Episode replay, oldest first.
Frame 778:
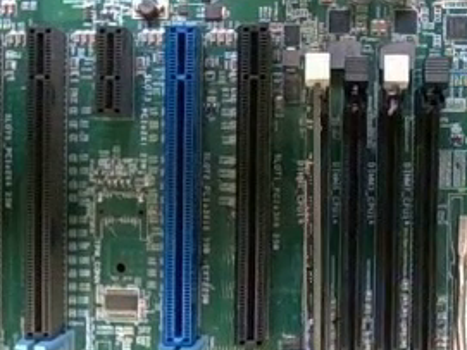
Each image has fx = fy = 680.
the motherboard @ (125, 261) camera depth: 20.5 cm
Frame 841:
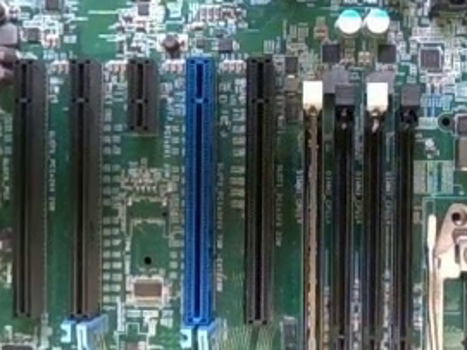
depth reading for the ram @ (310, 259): 23.1 cm
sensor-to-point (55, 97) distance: 24.7 cm
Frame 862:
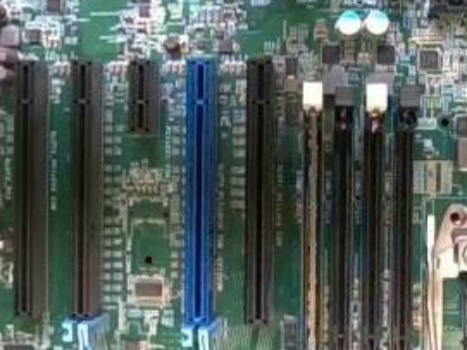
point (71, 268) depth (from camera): 24.3 cm
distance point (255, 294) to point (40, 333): 8.1 cm
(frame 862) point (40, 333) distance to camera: 24.8 cm
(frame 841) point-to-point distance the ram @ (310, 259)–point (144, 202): 6.2 cm
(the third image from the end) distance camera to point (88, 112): 20.6 cm
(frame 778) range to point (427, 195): 19.1 cm
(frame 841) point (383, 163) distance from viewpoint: 23.0 cm
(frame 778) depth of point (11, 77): 20.8 cm
